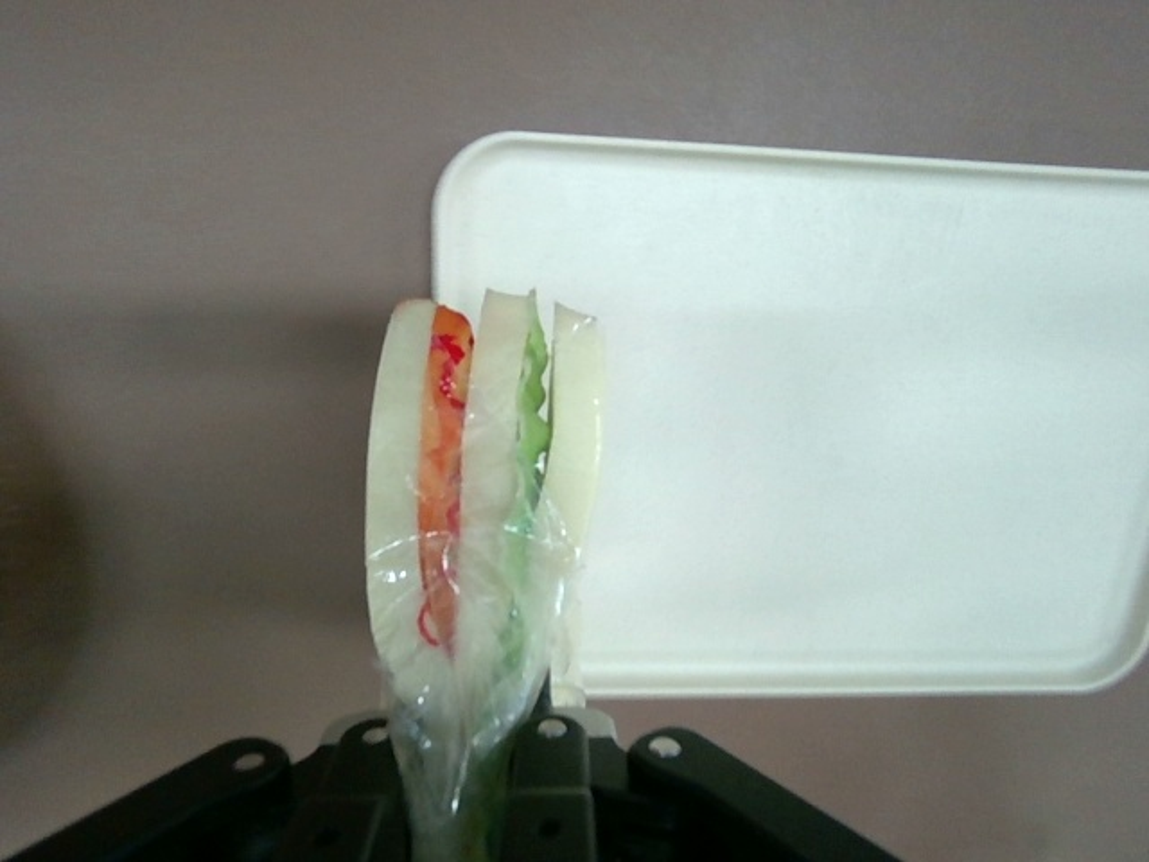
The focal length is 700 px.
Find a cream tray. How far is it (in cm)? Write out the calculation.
Location: (844, 412)
Endpoints: (790, 151), (790, 694)
Apparent size = 694 − 151 = 543 px
Physical size ≈ 27.9 cm
Depth = focal length × physical size / apparent size = 700 × 27.9 / 543 = 36.0 cm
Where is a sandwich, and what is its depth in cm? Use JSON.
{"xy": [478, 521], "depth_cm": 13.3}
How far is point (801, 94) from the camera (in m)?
0.299
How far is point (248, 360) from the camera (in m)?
0.314
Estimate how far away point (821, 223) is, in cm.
31.5
